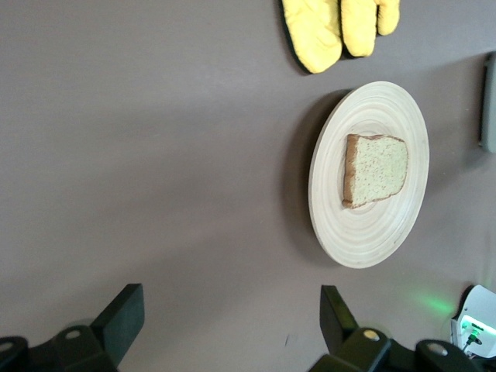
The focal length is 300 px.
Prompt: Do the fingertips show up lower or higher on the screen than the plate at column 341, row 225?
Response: Lower

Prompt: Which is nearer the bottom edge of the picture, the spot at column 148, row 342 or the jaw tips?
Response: The spot at column 148, row 342

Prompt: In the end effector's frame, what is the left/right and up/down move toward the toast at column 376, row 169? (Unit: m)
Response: Right 0.214m / up 0.066m

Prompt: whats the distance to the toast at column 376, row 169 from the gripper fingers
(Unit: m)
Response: 0.400m

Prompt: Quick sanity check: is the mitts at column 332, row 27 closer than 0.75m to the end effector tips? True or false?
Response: True

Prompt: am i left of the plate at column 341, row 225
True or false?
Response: True

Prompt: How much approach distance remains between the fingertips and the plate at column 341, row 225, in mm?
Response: 313mm

